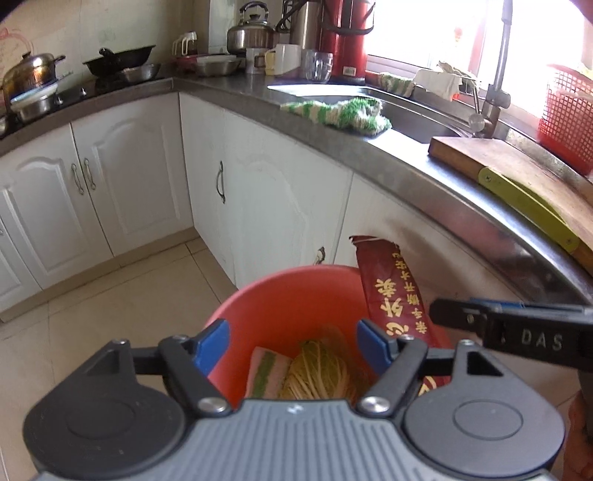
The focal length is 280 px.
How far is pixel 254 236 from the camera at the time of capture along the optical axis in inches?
24.75

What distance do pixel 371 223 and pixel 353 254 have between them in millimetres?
64

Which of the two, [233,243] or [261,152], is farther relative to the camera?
[233,243]

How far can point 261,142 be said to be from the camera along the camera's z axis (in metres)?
0.456

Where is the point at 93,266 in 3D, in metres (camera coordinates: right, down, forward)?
(-0.808, 0.039, 0.903)

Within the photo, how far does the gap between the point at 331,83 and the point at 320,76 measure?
0.040 metres

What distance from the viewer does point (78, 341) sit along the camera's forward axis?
725 mm

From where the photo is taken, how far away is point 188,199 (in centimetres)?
101.5

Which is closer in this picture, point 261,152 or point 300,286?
point 300,286

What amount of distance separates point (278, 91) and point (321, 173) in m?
0.228

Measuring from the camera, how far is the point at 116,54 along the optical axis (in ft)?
1.970

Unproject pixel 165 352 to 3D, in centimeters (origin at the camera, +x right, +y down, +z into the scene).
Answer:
(-4.3, 3.2, 8.1)

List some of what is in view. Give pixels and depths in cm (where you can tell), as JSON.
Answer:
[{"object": "orange-red bucket", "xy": [282, 285], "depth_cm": 24.3}, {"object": "pale green cabbage leaf", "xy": [319, 374], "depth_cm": 26.4}, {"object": "sink", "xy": [415, 115], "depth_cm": 57.7}, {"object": "wrapper", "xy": [393, 292]}]

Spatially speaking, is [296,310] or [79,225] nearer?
[296,310]

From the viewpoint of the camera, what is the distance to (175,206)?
100.3cm

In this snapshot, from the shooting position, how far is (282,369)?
27.3 centimetres

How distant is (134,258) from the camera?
3.326 feet

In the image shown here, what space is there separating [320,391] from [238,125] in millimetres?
484
